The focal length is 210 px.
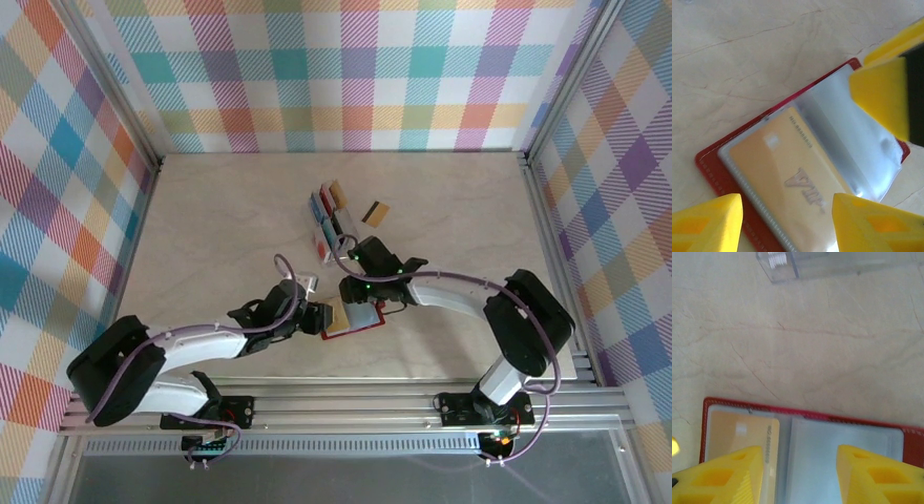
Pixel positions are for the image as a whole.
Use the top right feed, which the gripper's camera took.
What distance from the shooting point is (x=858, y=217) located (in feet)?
0.22

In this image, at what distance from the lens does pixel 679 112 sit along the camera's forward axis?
0.379 feet

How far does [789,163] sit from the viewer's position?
130 millimetres

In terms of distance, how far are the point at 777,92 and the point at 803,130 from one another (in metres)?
0.04

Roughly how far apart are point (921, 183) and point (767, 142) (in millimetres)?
165

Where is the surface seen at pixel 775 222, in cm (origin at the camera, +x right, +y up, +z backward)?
(-1.3, -5.6, -11.7)

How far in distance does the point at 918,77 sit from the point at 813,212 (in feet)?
0.32

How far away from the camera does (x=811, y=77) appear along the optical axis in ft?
0.55

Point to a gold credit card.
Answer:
[788,178]

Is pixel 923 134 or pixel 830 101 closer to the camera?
pixel 923 134

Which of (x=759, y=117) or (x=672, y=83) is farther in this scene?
(x=759, y=117)

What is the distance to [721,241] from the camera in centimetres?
6.4

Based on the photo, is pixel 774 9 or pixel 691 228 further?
pixel 774 9

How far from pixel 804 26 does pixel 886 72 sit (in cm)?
11.9

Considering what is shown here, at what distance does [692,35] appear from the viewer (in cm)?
12.9

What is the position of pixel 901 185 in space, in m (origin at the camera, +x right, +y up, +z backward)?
(0.093, -0.054, -0.191)

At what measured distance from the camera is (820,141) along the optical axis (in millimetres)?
151

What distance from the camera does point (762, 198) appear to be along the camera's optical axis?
116 millimetres
